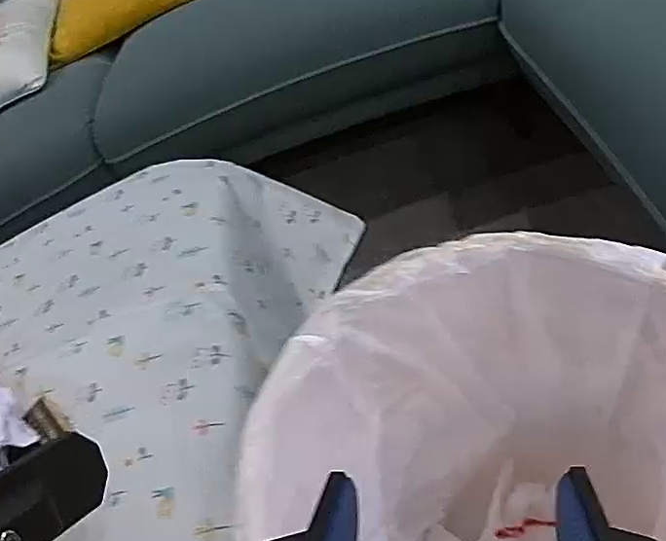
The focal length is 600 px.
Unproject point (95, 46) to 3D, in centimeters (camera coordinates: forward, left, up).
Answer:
(110.7, 49.7, 45.8)

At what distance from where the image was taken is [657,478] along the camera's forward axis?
320 millimetres

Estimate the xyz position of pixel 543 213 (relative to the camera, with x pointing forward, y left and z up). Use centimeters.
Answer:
(96.9, -35.0, 10.1)

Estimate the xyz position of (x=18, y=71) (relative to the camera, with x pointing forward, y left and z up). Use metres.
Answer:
(1.040, 0.640, 0.402)

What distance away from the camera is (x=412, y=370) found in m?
0.36

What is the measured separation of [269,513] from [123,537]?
0.10 metres

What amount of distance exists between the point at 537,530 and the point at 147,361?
0.29 m

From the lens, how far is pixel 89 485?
0.407 feet

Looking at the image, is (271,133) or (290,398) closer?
(290,398)

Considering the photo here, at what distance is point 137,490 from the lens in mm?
310

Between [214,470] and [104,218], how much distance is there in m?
0.31

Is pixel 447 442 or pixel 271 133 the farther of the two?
pixel 271 133

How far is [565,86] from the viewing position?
0.68 m

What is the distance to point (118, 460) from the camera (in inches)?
12.97

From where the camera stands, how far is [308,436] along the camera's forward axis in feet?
0.98

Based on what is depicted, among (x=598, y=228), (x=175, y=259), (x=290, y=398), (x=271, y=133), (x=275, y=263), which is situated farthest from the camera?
(x=271, y=133)

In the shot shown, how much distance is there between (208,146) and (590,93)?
1.929 ft

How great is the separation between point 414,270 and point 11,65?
1.09 m

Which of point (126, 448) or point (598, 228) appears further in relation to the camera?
point (598, 228)

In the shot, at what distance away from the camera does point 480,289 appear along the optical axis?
0.33m

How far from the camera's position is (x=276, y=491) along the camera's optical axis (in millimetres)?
264

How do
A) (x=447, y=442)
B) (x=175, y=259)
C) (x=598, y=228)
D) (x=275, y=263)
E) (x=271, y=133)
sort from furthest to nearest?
1. (x=271, y=133)
2. (x=598, y=228)
3. (x=275, y=263)
4. (x=175, y=259)
5. (x=447, y=442)

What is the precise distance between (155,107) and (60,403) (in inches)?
25.08
